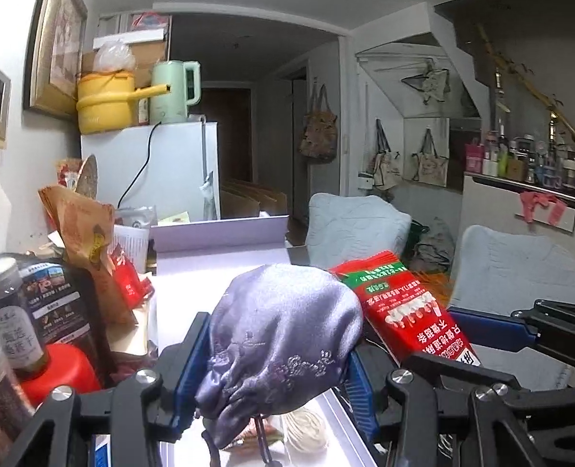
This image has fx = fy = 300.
Which of these is closer to the viewer: the white fridge seen at <172, 167> or the cream coil seen at <306, 435>? Answer in a sentence. Answer: Of the white fridge seen at <172, 167> and the cream coil seen at <306, 435>, nearest the camera position is the cream coil.
Kindly provide the distance between the lilac satin drawstring pouch seen at <286, 331> and the white fridge seen at <172, 167>. Answer in a sentence. Answer: The lilac satin drawstring pouch seen at <286, 331> and the white fridge seen at <172, 167> are 1005 millimeters apart.
Roughly how far is the spot at <123, 141> from the cream coil seen at <306, 435> in the actual scene? Answer in a sentence. Answer: The Euclidean distance from the spot at <123, 141> to the cream coil seen at <306, 435> measures 992 millimeters.
What distance separates the lilac satin drawstring pouch seen at <286, 331> from the camera? Answer in a sentence. Answer: From the look of it, the lilac satin drawstring pouch seen at <286, 331> is 83 millimeters from the camera.
In this picture, how far from the camera is the spot at <219, 1>? Answer in a sentence. Answer: The spot at <219, 1> sits 1321 millimeters from the camera.
is the spot at <85, 274> nearer to camera compared to the spot at <200, 36>
True or false? Answer: true
